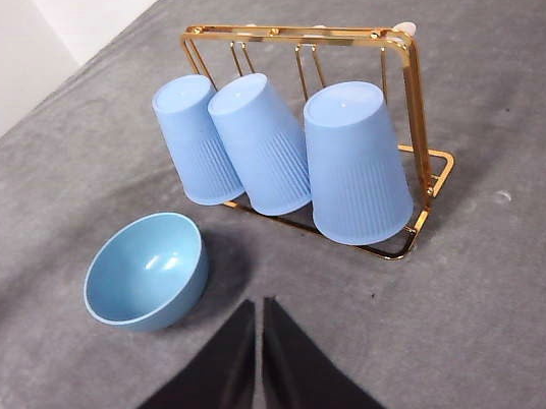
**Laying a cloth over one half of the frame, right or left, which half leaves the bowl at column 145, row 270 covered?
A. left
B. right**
A

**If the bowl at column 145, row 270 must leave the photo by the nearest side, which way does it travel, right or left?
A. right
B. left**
B

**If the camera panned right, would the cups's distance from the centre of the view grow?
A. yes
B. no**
B

